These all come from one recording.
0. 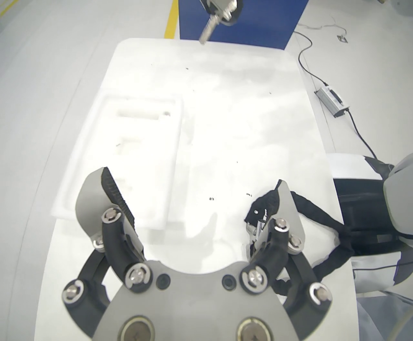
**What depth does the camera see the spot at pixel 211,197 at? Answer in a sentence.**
The depth is 12.8 inches.

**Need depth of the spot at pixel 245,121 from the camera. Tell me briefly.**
Depth: 15.7 inches.

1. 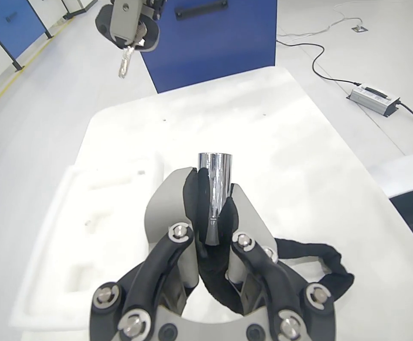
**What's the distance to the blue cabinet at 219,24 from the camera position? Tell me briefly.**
Around 23.1 inches.

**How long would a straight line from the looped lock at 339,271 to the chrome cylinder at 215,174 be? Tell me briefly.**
Just about 9.9 inches.

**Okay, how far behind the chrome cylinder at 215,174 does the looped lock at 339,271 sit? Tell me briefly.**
Looks like 5.4 inches.

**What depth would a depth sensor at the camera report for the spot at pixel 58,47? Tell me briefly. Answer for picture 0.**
Depth: 52.0 inches.

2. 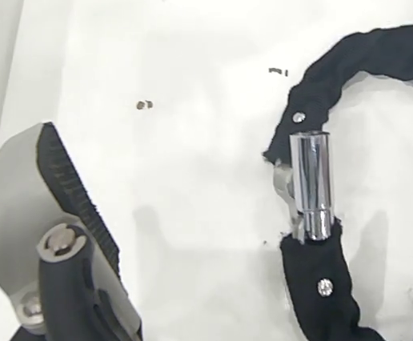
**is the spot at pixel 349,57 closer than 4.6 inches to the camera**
No

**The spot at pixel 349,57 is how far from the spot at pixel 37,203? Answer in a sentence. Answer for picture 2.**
I'd say 6.5 inches.

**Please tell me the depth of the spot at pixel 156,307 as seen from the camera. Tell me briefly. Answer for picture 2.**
7.8 inches or so.

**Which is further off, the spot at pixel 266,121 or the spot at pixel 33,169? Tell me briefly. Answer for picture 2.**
Probably the spot at pixel 266,121.

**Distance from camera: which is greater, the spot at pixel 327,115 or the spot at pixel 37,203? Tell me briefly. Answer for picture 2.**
Looks like the spot at pixel 327,115.

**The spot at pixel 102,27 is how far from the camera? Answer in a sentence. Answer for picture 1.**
That's 8.1 inches.

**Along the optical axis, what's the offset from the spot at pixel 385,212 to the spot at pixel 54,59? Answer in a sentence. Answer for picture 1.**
I'd say 116.7 inches.

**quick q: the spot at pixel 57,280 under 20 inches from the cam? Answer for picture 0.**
Yes

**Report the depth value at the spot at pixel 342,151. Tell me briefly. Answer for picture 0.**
About 43.2 inches from the camera.

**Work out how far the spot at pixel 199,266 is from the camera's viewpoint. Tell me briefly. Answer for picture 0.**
Roughly 10.9 inches from the viewpoint.

